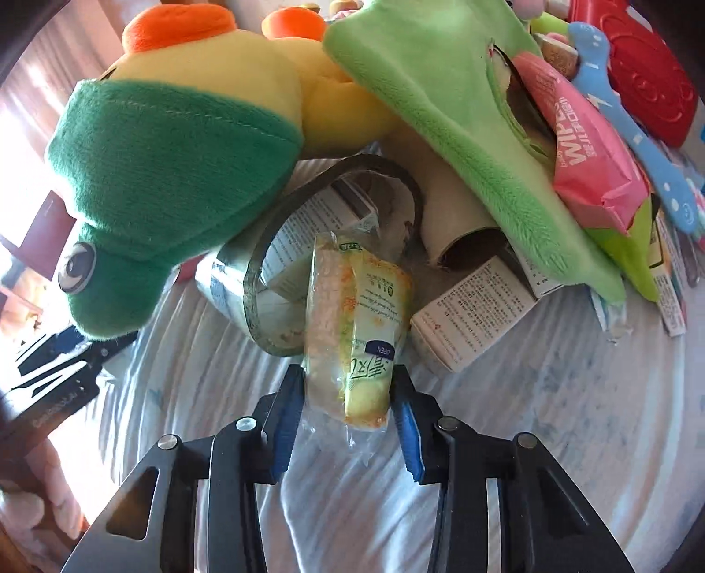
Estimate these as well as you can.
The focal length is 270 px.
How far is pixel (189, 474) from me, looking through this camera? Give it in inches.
2.4 in, roughly.
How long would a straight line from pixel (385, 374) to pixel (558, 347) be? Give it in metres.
Straight line: 0.117 m.
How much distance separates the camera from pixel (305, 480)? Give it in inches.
Pixel (305, 480) sits about 5.1 in away.
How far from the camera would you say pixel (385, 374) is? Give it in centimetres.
Roughly 10.7 cm from the viewpoint.
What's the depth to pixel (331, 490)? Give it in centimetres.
About 12.4 cm.
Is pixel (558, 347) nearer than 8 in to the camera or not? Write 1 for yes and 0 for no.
1
